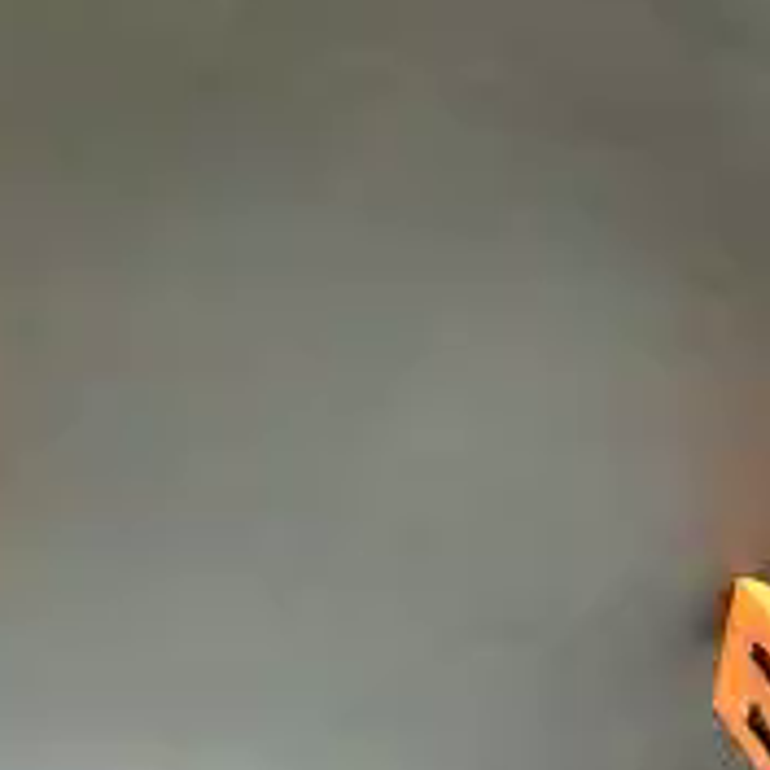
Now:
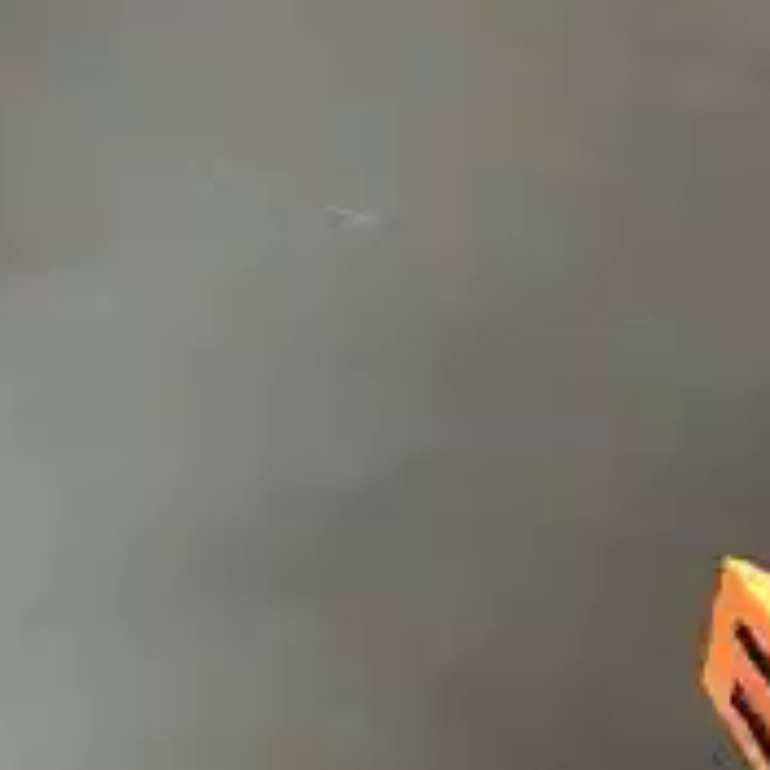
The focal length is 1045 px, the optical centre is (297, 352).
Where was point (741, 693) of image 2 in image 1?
on the gripper
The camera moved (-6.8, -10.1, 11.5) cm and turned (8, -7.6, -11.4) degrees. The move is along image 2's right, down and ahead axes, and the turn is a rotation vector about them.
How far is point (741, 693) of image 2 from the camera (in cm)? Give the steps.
Same point in image 1: it moves with the camera, so can't triangulate
Depth by eye ≈ 17.2 cm
